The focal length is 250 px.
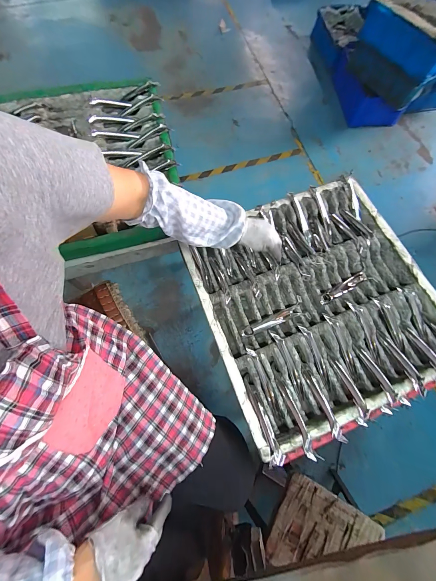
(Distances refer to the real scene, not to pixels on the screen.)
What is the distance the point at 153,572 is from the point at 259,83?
2.26m

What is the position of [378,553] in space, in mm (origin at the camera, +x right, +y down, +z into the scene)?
(232, 374, 390)

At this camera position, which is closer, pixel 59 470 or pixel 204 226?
pixel 59 470

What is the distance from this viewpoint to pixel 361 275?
656mm

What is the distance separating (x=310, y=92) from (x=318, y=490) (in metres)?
2.24

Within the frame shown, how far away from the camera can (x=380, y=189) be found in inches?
55.10

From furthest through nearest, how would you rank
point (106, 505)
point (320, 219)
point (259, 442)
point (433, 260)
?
point (433, 260) > point (320, 219) > point (259, 442) > point (106, 505)

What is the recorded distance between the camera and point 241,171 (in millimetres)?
1464

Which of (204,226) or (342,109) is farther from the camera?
(342,109)

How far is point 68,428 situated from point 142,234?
428 millimetres

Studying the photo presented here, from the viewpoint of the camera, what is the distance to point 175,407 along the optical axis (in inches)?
19.81

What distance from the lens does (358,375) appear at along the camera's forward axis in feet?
1.99

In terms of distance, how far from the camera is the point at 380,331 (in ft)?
2.03

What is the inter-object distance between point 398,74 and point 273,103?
69.0 cm

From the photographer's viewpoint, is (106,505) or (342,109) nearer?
(106,505)

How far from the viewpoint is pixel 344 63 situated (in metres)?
1.49

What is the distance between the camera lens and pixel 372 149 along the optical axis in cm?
148.8

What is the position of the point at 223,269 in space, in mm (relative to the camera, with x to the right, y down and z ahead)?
(15, -63, 680)

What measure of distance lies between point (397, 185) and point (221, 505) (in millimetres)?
1701

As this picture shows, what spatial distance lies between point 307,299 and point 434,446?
0.99 meters

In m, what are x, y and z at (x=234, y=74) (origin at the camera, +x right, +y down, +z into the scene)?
(0.115, -1.502, 1.639)

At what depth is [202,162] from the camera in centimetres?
145.4

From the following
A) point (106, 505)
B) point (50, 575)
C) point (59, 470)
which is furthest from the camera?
point (106, 505)
